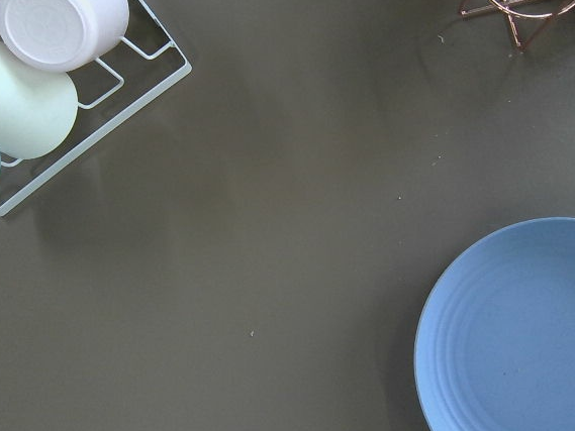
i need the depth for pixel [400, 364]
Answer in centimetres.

39.5 centimetres

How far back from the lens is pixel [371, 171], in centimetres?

41.1 centimetres

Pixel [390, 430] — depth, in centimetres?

39.2 centimetres

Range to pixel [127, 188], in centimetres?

43.2 centimetres

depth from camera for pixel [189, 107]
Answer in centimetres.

43.2 centimetres

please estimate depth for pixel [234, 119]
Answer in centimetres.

42.7 centimetres

